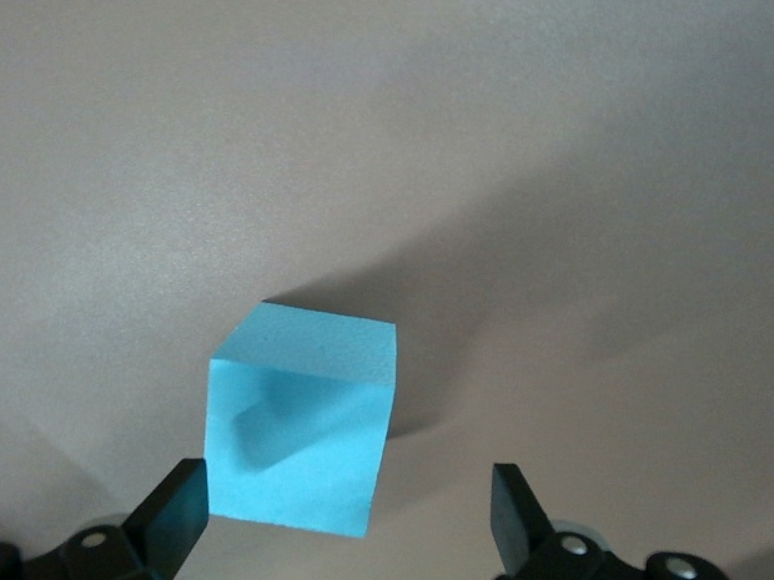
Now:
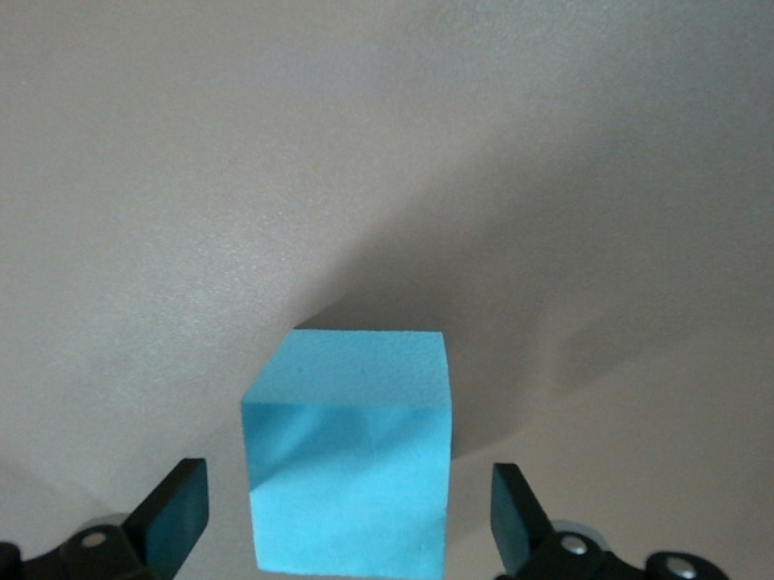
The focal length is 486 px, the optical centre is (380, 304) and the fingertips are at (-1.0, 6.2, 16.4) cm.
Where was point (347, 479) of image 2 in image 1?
[294, 438]
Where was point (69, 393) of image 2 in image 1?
[32, 331]
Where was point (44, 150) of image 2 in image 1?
[46, 95]
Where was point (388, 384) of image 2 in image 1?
[343, 361]
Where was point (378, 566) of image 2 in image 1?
[310, 519]
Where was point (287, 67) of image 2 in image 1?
[294, 65]
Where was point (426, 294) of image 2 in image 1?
[386, 289]
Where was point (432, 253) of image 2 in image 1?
[397, 253]
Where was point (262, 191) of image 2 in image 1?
[253, 172]
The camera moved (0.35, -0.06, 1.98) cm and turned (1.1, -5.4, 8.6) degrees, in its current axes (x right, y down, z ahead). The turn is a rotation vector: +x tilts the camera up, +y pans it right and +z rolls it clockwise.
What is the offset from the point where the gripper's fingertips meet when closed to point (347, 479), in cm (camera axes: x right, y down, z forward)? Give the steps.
In image 1: (294, 438)
Lens distortion: small
With the camera's turn undone = (294, 438) rotated by (-1.1, 5.4, -8.6) degrees = (362, 455)
Disparity in y = 455 - 479 = -24 px
Pixels from centre = 455 - 304 = 151 px
Depth = (focal length × move down - pixels from centre × move ahead) / disparity = (486 × (-0.06) - 151 × 1.98) / (-24) = (-29.16 - 298.98) / (-24) = -328.14 / (-24) = 13.7 cm
Right of the camera = (x - centre x) × depth / focal length = (347 - 380) × 13.7 / 486 = -0.9 cm
Down from the camera = (y - centre y) × depth / focal length = (479 - 304) × 13.7 / 486 = 4.9 cm
From the fingertips = (right, down, depth) - fingertips = (-0.9, 4.9, 13.7) - (-1.0, 6.2, 16.4) = (0.1, -1.3, -2.7) cm
Between the fingers? maybe
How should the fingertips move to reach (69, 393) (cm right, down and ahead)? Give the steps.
In image 1: (32, 331)
Lens distortion: small
With the camera's turn undone = (32, 331) rotated by (-1.1, 5.4, -8.6) degrees = (104, 384)
Disparity in x = 104 - 69 = 35 px
Pixels from centre = 104 - 380 = -276 px
Depth = (focal length × move right - pixels from centre × move ahead) / disparity = (486 × 0.35 - (-276) × 1.98) / 35 = (170.1 - (-546.48)) / 35 = 716.58 / 35 = 20.5 cm
Right of the camera ≈ -13.3 cm
Down from the camera ≈ 3.8 cm
From the fingertips = (right, down, depth) - fingertips = (-13.3, 3.8, 20.5) - (-1.0, 6.2, 16.4) = (-12.3, -2.4, 4.1) cm
Between the fingers? no
